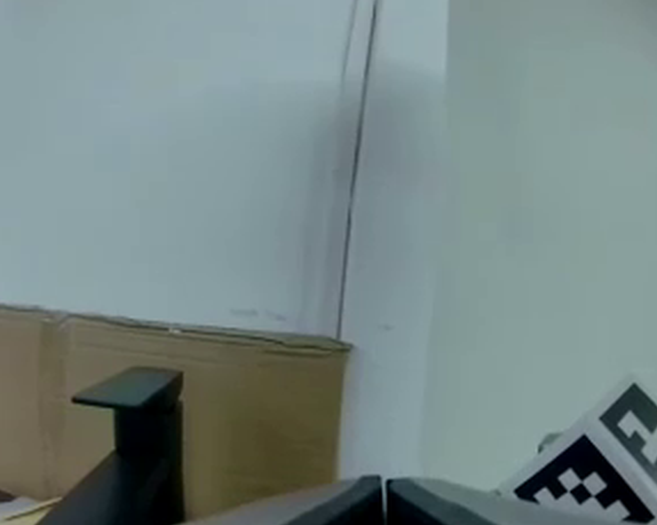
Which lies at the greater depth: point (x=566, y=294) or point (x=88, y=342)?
Point (x=566, y=294)
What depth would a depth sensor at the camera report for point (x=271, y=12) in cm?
~43.8 cm
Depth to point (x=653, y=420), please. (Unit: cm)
~12.1 cm
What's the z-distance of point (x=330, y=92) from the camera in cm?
~42.2 cm
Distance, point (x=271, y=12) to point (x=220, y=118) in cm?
~17.8 cm
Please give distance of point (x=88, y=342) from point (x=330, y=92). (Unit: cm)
~39.6 cm
